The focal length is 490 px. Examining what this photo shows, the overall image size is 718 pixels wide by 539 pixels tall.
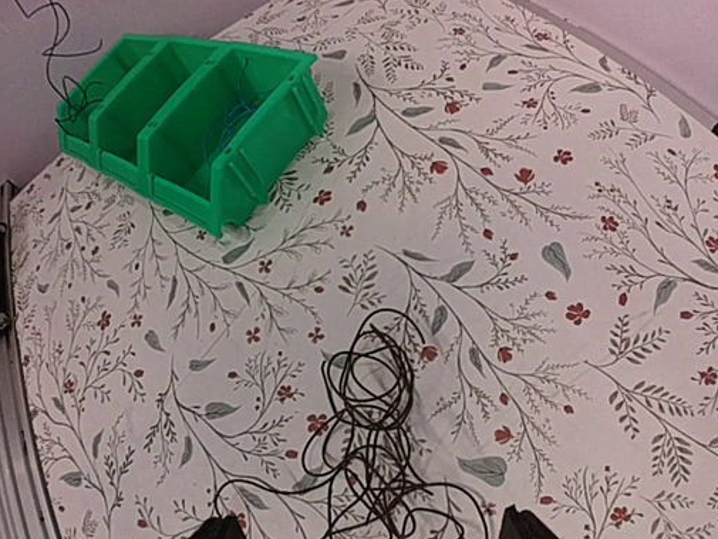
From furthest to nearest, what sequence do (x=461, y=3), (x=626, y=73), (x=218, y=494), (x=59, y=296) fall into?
(x=461, y=3) → (x=59, y=296) → (x=626, y=73) → (x=218, y=494)

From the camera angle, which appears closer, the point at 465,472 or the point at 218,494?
the point at 465,472

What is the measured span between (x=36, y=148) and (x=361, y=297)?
639 mm

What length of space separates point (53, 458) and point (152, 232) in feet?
0.83

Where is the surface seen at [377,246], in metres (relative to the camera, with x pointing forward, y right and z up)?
(0.389, 0.015, 0.018)

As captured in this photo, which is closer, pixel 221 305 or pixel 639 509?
pixel 639 509

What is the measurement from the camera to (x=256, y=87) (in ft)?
1.62

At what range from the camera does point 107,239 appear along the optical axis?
1.617ft

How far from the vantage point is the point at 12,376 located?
44.8 cm

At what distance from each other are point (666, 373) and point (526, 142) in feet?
0.74

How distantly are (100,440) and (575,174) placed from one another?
47.3 centimetres

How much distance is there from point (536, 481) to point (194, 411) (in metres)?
0.26

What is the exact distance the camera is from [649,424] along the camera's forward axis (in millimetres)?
268

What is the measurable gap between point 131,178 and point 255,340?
9.58 inches

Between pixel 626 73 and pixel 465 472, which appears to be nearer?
pixel 465 472

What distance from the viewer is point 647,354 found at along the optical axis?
289 millimetres

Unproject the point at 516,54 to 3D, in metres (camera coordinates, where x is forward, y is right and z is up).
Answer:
(0.453, 0.163, 0.224)

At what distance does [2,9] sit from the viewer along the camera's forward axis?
0.48 metres

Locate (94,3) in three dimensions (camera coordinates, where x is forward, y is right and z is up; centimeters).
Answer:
(55.5, -37.8, 38.6)

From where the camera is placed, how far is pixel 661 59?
0.40 metres

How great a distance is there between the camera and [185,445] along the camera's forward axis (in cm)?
35.2

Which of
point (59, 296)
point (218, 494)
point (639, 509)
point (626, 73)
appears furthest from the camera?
point (59, 296)

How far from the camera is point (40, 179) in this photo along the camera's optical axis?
0.61 meters
